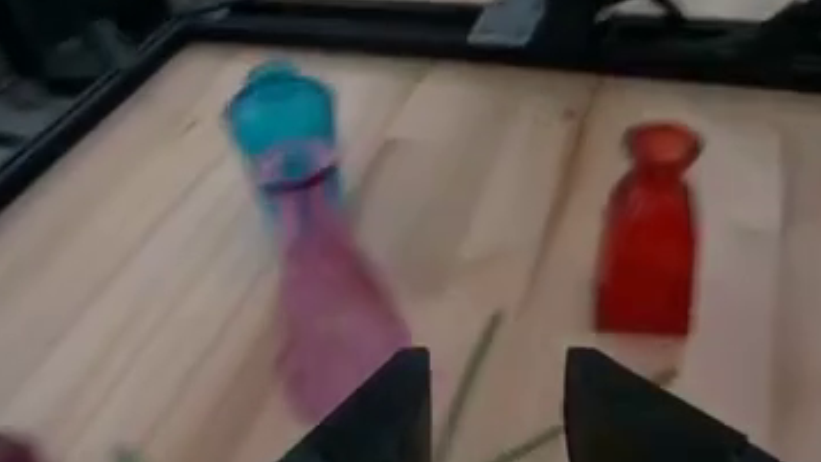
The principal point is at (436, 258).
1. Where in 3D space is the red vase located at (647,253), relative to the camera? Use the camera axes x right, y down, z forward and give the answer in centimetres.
(10.6, -0.2, 37.3)
